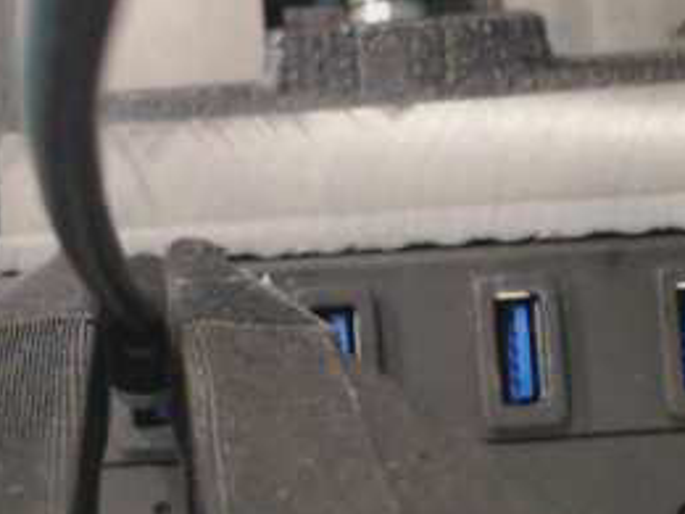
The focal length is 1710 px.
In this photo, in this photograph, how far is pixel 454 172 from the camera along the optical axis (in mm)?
200

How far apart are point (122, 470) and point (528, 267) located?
0.05 metres

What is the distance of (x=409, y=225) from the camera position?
0.20m

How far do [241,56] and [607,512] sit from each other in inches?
2.97

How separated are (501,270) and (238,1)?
5.5 cm

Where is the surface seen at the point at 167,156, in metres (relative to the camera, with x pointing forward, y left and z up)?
(0.197, 0.020, 0.012)

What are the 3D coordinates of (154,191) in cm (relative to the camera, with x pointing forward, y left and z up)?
(19.7, 2.2, 0.8)

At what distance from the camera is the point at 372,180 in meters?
0.20

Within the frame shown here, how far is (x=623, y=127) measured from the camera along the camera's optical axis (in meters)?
0.20

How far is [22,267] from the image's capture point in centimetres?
19.5

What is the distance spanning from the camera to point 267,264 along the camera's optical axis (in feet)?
0.64

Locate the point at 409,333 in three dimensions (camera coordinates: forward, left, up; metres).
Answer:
(0.195, -0.008, -0.009)

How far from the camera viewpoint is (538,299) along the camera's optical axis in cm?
19.7

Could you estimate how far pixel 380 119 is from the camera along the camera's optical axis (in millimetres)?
201

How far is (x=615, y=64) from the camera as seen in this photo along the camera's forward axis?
0.21m
